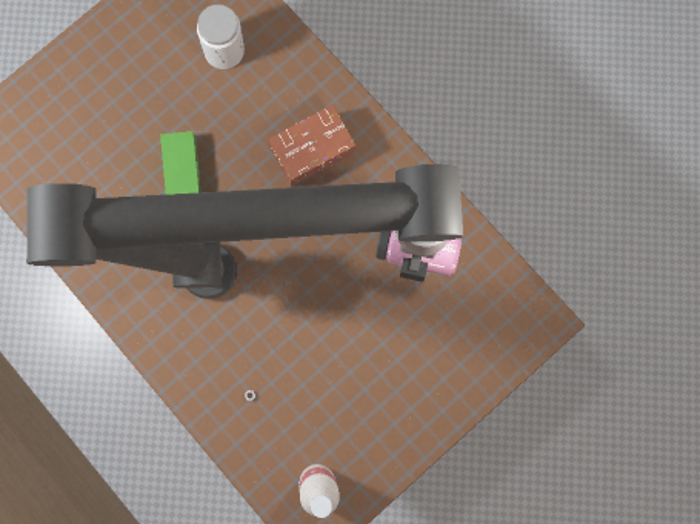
(1) Camera-to-block at pixel (180, 163) range?
Solution: 5.0 ft.
(2) I'd like the distance from the camera to the bottle at pixel (319, 490).
Solution: 4.4 ft.
(3) Work out how far the jar at pixel (220, 36) is from the camera's viewpoint.
Solution: 4.8 ft.
(4) camera to the box at pixel (311, 145) distance pls
Solution: 5.0 ft.
(5) Which one is deeper in the image, the surface at (200, 280) or the surface at (39, 260)?
Solution: The surface at (200, 280).
(6) How far is the box at pixel (311, 145) to the bottle at pixel (319, 490)?
Solution: 1.8 ft.
(7) closer one? the surface at (337, 34) / the surface at (340, 142)
Solution: The surface at (340, 142).
